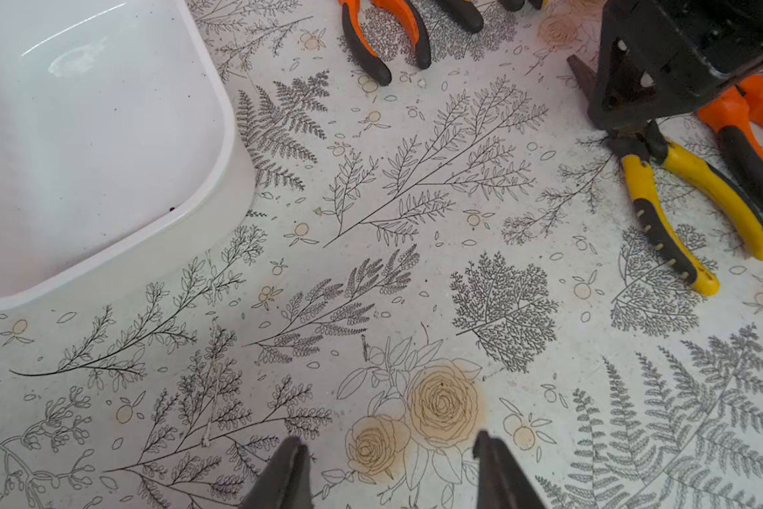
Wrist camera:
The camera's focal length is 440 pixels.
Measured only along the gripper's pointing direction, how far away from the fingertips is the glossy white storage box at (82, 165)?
20.9 cm more.
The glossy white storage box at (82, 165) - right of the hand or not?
no
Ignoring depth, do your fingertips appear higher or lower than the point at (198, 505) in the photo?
In the photo, the fingertips appear higher than the point at (198, 505).
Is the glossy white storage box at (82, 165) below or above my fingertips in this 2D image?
The glossy white storage box at (82, 165) appears above the fingertips in the 2D image.
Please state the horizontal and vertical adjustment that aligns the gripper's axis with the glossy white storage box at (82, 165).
Shift 21.1 cm left and 2.4 cm down.
